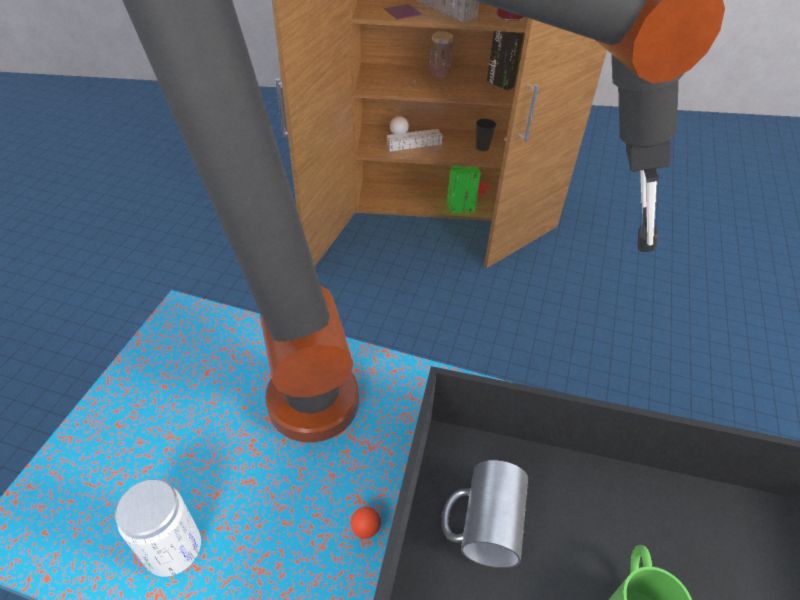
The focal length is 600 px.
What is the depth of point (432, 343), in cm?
182.1
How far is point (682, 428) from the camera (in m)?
0.787
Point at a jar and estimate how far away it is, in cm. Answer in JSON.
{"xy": [158, 527], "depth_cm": 66.3}
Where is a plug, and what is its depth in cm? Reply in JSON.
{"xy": [643, 239], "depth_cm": 86.1}
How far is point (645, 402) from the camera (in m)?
1.696
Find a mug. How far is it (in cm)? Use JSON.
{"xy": [492, 515], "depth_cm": 73.4}
